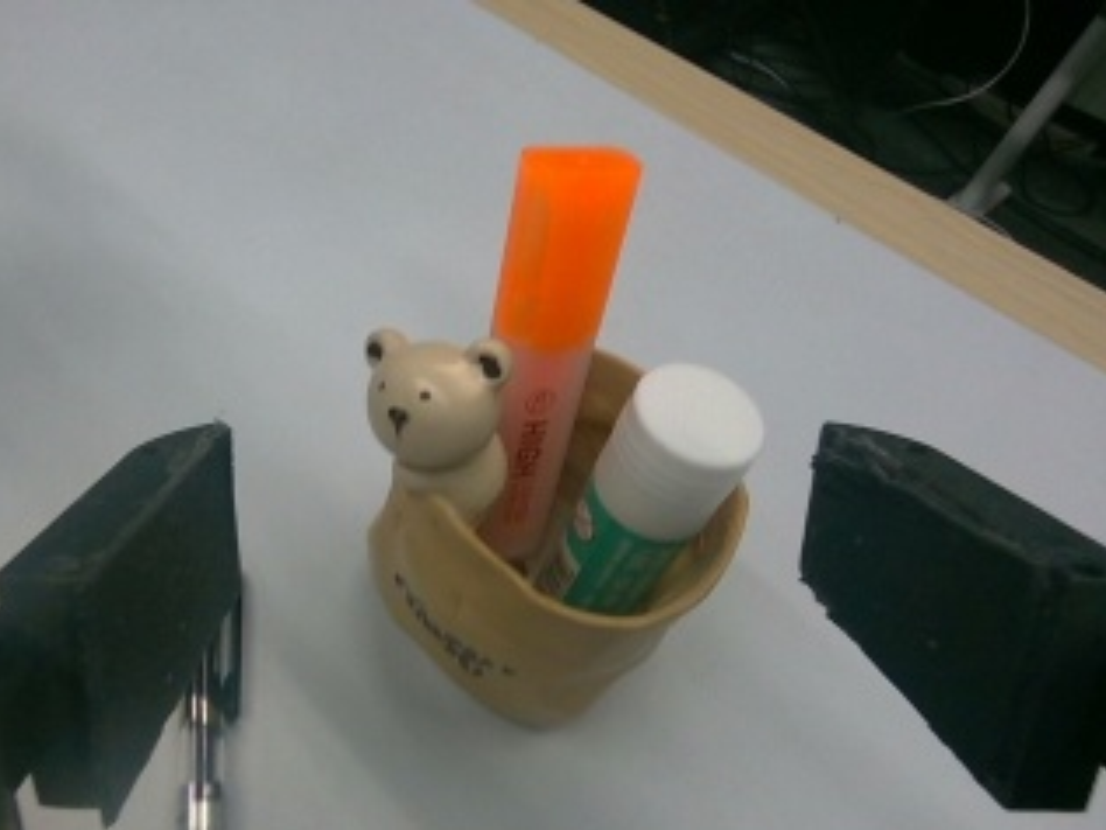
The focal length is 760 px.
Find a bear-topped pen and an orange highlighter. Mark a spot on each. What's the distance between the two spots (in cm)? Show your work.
Bear-topped pen: at (435, 411), depth: about 14.3 cm
Orange highlighter: at (558, 334), depth: about 16.2 cm
Gap across the image: about 3.1 cm
Depth gap = 16.2 - 14.3 = 1.9 cm
Distance = sqrt(gap across the image^2 + depth gap^2) = sqrt(3.1^2 + 1.9^2) = 3.6 cm
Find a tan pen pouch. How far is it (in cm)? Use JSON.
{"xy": [551, 621], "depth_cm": 15.1}
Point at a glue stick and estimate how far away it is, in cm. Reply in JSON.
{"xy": [656, 478], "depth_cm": 14.0}
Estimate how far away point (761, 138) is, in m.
0.435
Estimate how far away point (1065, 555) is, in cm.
6.5
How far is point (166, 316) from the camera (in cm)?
28.5
